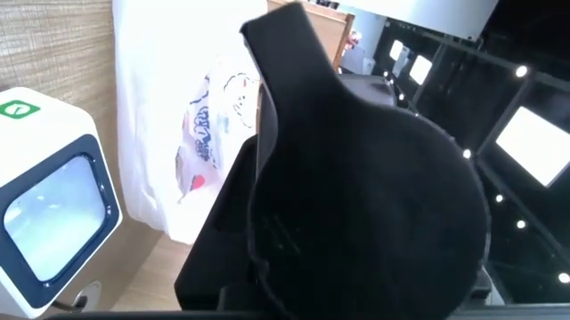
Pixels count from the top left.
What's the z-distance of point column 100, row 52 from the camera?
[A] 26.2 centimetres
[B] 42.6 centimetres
A
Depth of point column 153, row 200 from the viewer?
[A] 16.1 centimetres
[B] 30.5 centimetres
B
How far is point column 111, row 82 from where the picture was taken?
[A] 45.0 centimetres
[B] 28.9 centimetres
B
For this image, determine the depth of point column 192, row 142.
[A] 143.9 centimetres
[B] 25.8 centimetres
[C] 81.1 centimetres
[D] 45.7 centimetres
D
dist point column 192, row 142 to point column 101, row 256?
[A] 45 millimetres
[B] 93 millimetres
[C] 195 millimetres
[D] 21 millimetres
C
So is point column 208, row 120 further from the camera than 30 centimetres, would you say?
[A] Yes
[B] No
A
